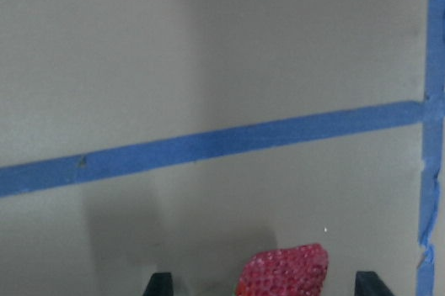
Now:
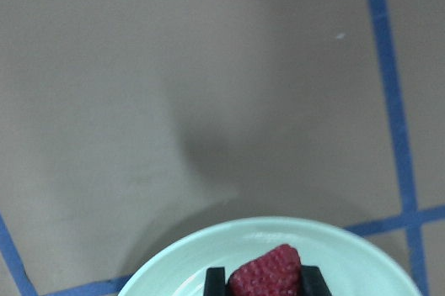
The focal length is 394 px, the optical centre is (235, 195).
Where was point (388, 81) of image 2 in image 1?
out of view
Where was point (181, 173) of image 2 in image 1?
out of view
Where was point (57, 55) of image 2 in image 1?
out of view
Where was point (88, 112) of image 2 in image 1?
out of view
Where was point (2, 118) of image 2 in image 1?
out of view
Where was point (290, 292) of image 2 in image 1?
moved
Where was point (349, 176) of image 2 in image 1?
out of view
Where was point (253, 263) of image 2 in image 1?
moved
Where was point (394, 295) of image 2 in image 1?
out of view
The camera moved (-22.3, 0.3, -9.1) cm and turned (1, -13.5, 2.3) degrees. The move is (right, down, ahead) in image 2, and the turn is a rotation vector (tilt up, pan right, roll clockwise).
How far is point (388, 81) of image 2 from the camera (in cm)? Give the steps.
Same point in image 1: out of view, so can't triangulate
Estimated depth ≈ 21.5 cm
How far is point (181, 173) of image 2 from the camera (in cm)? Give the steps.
Same point in image 1: out of view, so can't triangulate
Estimated depth ≈ 22.5 cm
